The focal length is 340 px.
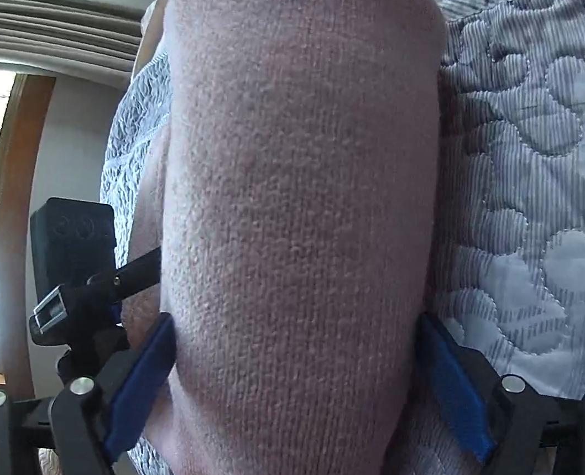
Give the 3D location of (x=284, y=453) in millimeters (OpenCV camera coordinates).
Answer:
(-3, 68, 91)

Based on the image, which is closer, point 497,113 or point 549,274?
point 549,274

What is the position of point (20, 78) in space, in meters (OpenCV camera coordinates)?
(-1.111, -0.627, 0.932)

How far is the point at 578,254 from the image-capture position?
0.266 ft

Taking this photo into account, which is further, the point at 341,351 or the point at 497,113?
the point at 497,113

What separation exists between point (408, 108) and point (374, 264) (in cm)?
5.1

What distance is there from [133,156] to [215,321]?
1.643ft

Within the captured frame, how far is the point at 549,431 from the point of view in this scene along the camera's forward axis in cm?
5.8

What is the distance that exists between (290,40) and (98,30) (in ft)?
4.443

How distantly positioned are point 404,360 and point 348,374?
2.5 cm

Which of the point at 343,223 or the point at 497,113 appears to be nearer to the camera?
the point at 343,223

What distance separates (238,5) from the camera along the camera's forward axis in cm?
9.2

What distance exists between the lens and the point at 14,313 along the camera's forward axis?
1.027 m

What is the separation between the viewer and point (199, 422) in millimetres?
103

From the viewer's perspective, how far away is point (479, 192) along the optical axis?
0.119 m

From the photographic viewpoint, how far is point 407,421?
0.124 metres

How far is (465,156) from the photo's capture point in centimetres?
12.6

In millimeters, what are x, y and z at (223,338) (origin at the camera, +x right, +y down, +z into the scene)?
(-20, 30, 95)

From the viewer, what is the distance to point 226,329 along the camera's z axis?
0.310 feet

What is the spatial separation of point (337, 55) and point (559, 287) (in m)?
0.102

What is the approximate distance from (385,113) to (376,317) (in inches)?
2.39
